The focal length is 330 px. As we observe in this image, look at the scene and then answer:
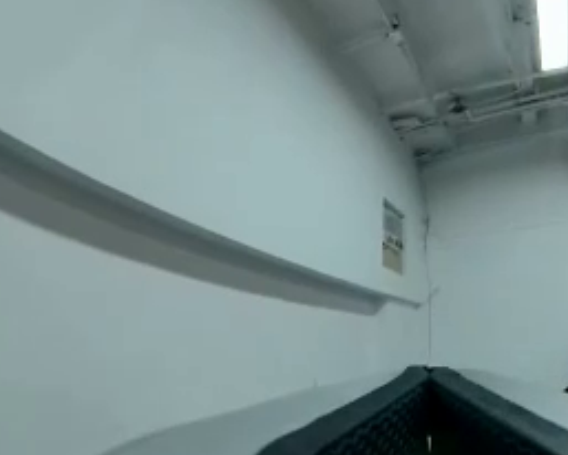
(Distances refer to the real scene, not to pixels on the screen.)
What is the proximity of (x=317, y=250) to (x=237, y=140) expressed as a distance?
0.683 metres

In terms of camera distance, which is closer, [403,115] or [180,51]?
[180,51]

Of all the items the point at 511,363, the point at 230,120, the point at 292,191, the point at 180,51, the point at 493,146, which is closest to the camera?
the point at 180,51

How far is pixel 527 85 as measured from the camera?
2047 mm

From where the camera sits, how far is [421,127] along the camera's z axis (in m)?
2.703

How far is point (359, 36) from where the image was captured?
2.002m

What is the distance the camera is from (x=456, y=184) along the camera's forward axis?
9.586 ft

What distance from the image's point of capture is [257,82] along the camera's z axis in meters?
1.558

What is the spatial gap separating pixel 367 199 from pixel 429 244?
1.102m

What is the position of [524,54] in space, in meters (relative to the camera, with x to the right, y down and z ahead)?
(1.633, -1.289, 1.767)

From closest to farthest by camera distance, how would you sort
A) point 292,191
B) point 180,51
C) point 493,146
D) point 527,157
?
point 180,51 < point 292,191 < point 527,157 < point 493,146

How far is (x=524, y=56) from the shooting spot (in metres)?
1.786

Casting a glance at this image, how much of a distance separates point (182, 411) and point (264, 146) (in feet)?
3.691

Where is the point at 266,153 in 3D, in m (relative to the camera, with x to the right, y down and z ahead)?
(-0.088, -0.335, 1.567)

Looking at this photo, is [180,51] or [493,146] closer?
[180,51]

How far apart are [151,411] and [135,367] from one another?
0.534 feet

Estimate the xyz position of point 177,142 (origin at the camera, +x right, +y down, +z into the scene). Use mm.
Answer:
(-384, -291, 1230)

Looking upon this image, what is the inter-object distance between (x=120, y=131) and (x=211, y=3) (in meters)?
0.736

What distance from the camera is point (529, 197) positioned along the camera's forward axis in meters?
2.399

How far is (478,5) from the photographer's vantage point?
5.709 feet

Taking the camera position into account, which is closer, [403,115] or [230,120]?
[230,120]

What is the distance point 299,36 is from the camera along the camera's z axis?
1838mm

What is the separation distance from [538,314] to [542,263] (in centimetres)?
44.7
